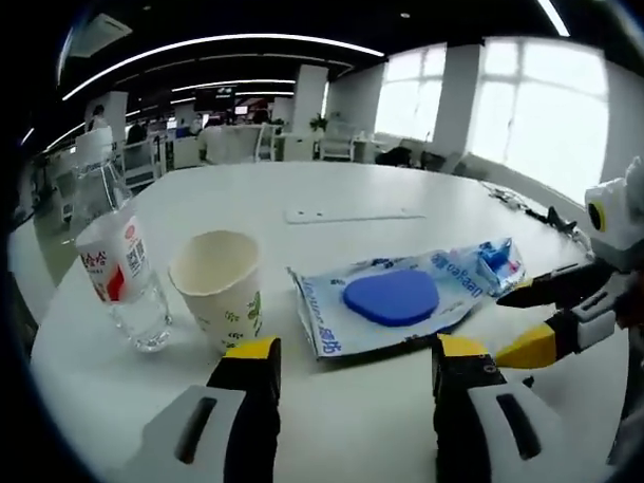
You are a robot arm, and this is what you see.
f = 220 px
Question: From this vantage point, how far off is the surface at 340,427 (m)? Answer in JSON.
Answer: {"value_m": 0.11}

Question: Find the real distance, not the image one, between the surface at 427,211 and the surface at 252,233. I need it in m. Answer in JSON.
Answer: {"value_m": 0.39}

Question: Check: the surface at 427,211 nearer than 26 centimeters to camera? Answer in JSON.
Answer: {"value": false}

